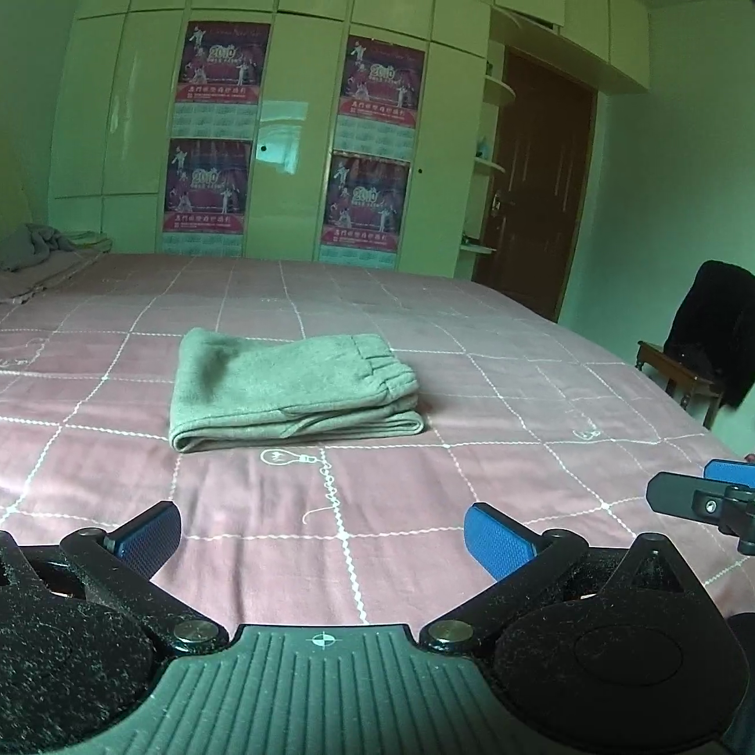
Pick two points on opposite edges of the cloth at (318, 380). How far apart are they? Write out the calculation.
True span ≈ 30.8 cm
Endpoints: (174, 391), (414, 373)
Span in the image = √((414 − 174)² + (391 − 373)²) = 241 px
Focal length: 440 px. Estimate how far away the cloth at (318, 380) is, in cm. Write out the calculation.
Depth = focal length × true span ÷ span in the image = 440 × 30.8 ÷ 241 = 56.2 cm
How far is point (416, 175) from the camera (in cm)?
199.7
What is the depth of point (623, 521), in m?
0.400
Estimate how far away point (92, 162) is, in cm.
170.2
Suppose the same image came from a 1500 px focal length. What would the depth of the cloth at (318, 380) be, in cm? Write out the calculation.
Depth = focal length × true span ÷ span in the image = 1500 × 30.8 ÷ 241 = 191.7 cm
